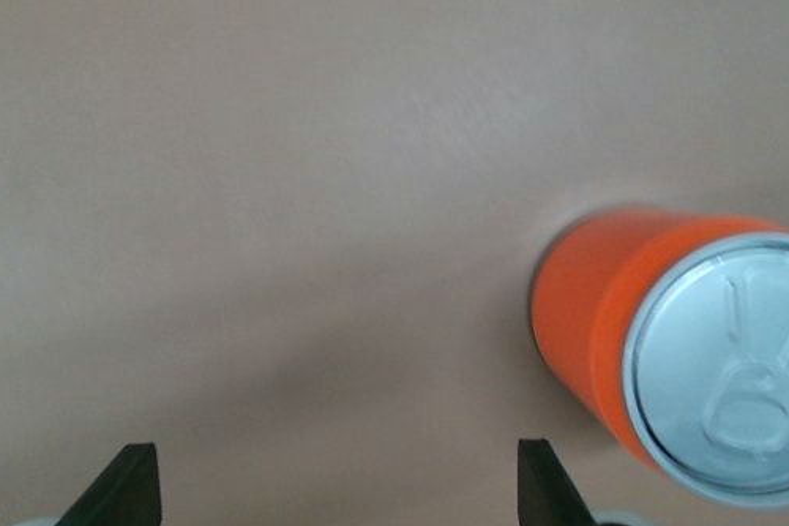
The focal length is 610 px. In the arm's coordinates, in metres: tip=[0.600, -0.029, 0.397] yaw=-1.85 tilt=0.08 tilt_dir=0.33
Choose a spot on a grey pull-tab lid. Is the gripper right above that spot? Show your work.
Grey pull-tab lid: pixel (751, 348)
Going straight down, the gripper lands at: (384, 271)
Gap right in the picture ≈ 0.225 m
Gap up in the picture ≈ -0.023 m
Picture right, in the arm's axes = (cos(yaw), sin(yaw)) = (cos(-1.85), sin(-1.85)) = (-0.276, -0.961)
Picture up, in the arm's axes = (-sin(yaw), cos(yaw)) = (0.961, -0.276)
Move = gap right × picture right + gap up × picture up = 0.225 × (-0.276, -0.961) + (-0.023) × (0.961, -0.276) = (-0.084, -0.210) m
New position = tip + move = (0.600, -0.029) + (-0.084, -0.210) = (0.516, -0.239) m
Distance to move = √((-0.084)² + (-0.210)²) = 0.226 m
Lined up (within 0.02 m)? 0.226 ≥ 0.02, so no
